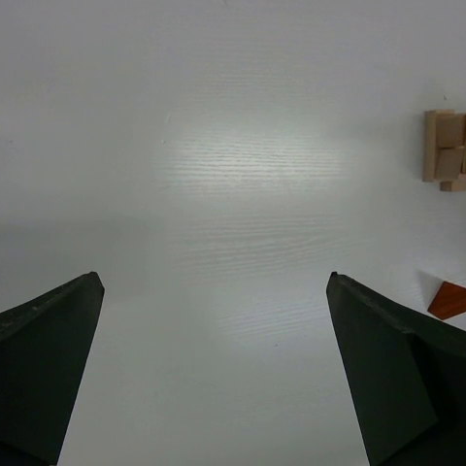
The reddish-brown wood block @ <453, 300> — left of the gripper or not? (Y/N)
N
Ignoring left-right and up-down, how far ahead of the fingers along the tool axis is the reddish-brown wood block @ <453, 300>? Use meters.
0.134 m
